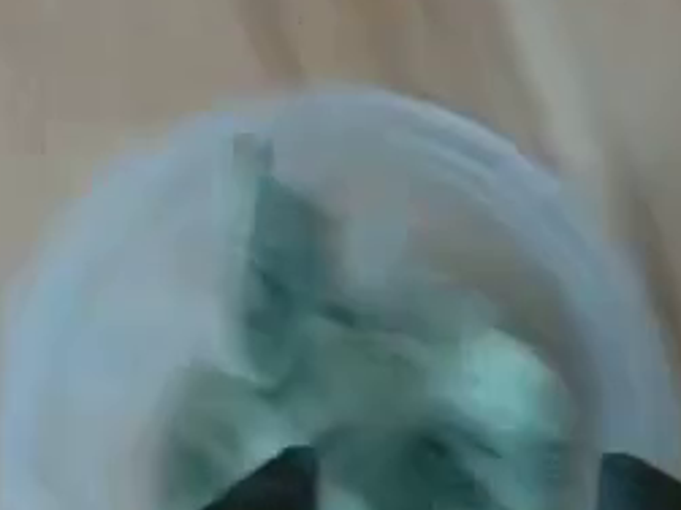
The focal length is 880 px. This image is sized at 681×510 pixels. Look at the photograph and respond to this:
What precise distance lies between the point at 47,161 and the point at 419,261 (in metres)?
0.094

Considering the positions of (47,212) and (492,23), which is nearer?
(492,23)

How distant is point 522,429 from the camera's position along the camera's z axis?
0.540 ft

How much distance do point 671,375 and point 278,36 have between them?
0.112m

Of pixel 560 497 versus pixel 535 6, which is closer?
pixel 560 497

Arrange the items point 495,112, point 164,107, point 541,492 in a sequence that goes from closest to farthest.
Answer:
point 541,492, point 495,112, point 164,107

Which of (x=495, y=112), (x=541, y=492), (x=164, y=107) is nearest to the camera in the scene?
(x=541, y=492)

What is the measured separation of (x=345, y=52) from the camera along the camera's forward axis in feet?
0.646

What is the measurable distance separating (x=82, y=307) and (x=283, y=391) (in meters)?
0.053

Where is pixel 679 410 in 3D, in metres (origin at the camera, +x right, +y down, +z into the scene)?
(0.066, 0.030, 0.165)

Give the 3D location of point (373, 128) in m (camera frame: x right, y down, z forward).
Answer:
(0.007, -0.026, 0.191)

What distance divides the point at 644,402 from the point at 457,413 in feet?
0.121

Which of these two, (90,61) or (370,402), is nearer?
(370,402)

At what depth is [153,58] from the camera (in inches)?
8.26

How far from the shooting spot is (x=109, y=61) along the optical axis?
21.3 cm

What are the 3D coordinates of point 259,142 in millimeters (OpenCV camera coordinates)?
(-17, -24, 198)

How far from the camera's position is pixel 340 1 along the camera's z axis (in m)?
0.199

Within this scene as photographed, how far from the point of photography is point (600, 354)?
0.170m

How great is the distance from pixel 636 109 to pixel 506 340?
0.054 metres

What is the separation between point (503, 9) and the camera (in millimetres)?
188

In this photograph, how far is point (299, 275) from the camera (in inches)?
7.37

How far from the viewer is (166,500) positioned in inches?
7.44
